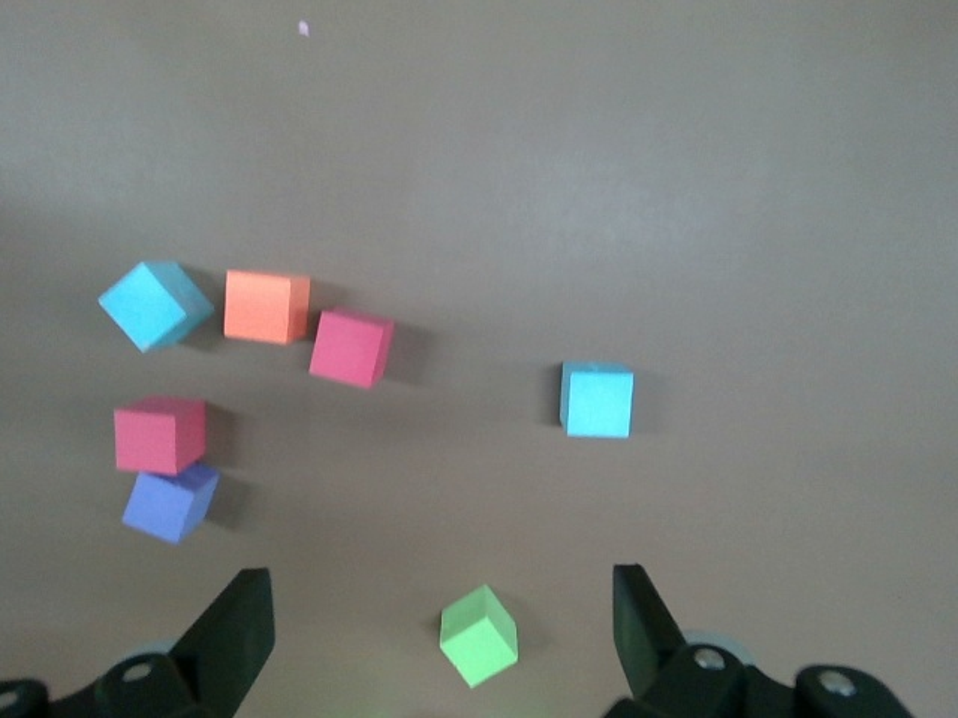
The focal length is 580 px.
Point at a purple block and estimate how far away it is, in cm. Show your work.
Position in the image: (168, 507)
Edge pixels: (134, 484), (206, 511)
Size in pixels = √((206 − 134)² + (511 − 484)²) = 77 px
Physical size ≈ 7.3 cm
Distance from the camera = focal length × physical size / size in pixels = 580 × 7.3 / 77 = 55.0 cm
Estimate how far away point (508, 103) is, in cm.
54.7
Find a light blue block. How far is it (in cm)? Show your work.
Position in the image: (157, 305)
Edge pixels: (125, 331), (188, 277)
Size in pixels = √((188 − 125)² + (331 − 277)²) = 83 px
Physical size ≈ 7.8 cm
Distance from the camera = focal length × physical size / size in pixels = 580 × 7.8 / 83 = 54.5 cm
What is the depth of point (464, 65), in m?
0.54
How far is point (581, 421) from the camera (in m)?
0.55
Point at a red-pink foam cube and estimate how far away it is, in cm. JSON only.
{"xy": [160, 430], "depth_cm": 55.2}
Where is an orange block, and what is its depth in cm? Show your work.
Position in the image: (267, 305)
Edge pixels: (227, 304), (307, 311)
Size in pixels = √((307 − 227)² + (311 − 304)²) = 80 px
Physical size ≈ 7.2 cm
Distance from the camera = focal length × physical size / size in pixels = 580 × 7.2 / 80 = 52.2 cm
